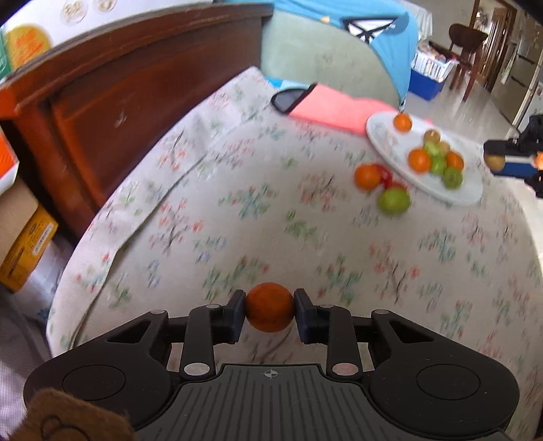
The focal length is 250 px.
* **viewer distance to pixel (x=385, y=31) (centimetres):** 33
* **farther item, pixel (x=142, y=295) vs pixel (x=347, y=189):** pixel (x=347, y=189)
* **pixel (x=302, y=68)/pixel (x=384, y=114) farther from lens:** pixel (x=302, y=68)
